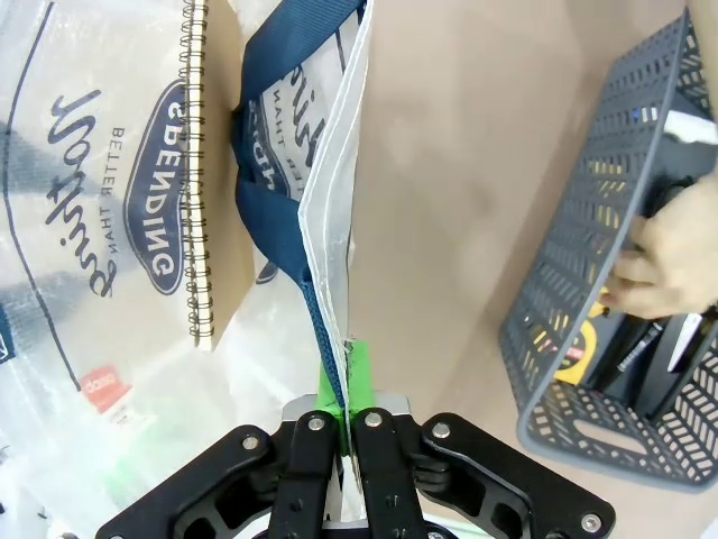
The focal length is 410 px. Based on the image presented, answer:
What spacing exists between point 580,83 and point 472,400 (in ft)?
0.951

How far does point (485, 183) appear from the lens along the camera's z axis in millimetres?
307

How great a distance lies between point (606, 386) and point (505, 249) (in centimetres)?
13.7

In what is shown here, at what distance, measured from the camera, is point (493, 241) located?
1.031 ft

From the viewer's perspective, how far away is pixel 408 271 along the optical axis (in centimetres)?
32.9

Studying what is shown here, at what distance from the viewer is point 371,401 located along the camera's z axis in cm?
11.4

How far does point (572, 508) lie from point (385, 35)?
0.340 meters

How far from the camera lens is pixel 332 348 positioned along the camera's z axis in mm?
112

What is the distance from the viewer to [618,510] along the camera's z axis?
0.340 meters

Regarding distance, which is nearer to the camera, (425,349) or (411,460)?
(411,460)

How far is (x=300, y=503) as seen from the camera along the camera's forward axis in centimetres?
7.5

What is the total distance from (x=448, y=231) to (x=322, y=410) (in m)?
0.236

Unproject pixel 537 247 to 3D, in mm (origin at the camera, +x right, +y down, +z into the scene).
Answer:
(145, -24, 310)

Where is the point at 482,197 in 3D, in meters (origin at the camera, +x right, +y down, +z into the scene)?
(0.098, -0.064, 0.309)

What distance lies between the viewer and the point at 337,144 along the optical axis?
103 millimetres

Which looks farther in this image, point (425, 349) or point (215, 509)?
point (425, 349)

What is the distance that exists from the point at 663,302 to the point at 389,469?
8.43 inches

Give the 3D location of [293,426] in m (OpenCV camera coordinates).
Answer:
(-0.018, 0.040, 0.105)

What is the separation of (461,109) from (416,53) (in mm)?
60

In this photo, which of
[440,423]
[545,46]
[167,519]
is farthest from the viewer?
[545,46]

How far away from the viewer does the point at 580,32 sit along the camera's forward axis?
0.877ft

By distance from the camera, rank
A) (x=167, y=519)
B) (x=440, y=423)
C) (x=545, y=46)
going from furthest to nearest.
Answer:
(x=545, y=46) → (x=440, y=423) → (x=167, y=519)
